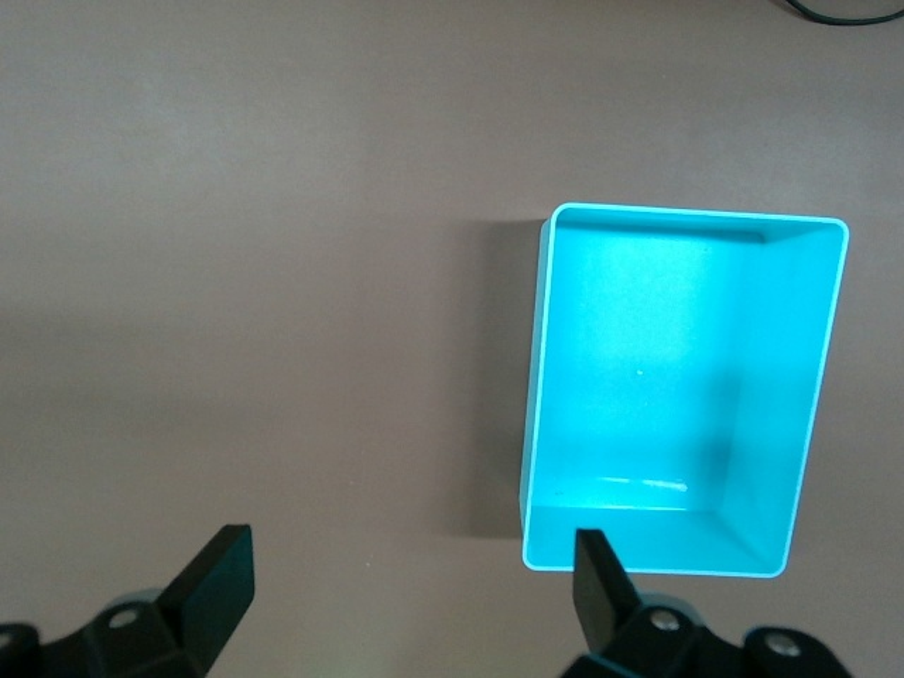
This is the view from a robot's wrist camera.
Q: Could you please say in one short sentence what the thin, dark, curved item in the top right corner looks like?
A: It looks like a piece of black cable.
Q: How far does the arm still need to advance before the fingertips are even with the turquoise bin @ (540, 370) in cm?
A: About 29.3 cm
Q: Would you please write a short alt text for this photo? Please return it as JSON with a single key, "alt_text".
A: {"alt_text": "An empty bright blue bin on a plain grey-brown surface, with two black gripper fingers at the bottom edge."}
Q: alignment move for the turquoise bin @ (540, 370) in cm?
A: 8.4 cm to the right; 0.1 cm up
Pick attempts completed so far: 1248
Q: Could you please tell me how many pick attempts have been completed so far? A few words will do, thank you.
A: 1248 pick attempts
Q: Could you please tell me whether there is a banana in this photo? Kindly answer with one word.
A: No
